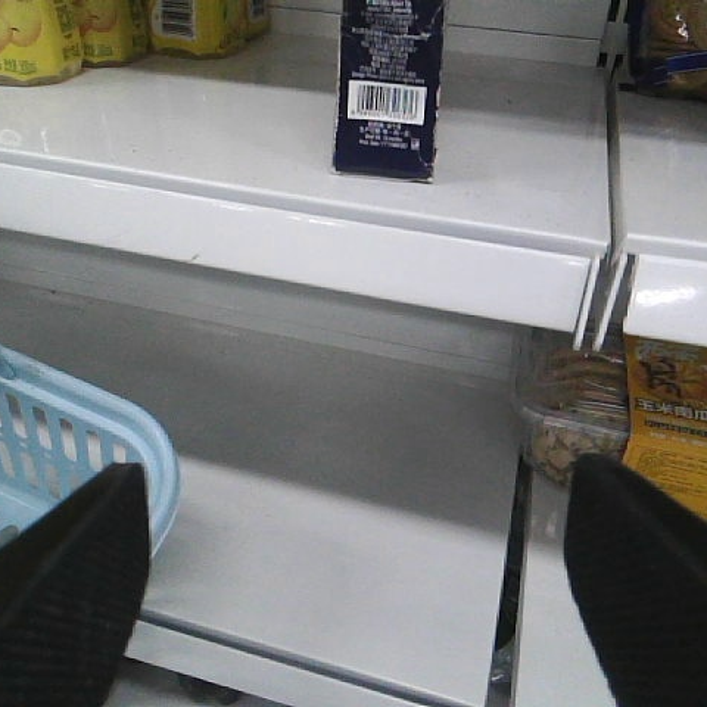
What's the sideways correction so the jaws line up with the yellow label @ x=685, y=445, in cm?
=> Measured left/right from the fingertips, the yellow label @ x=685, y=445 sits 23.0 cm to the right.
Report the distance the yellow label @ x=685, y=445 lies ahead of the fingertips along the gripper's heading. Use cm.
=> Projected onto the approach axis, the distance from the fingertips to the yellow label @ x=685, y=445 comes to 33.7 cm.
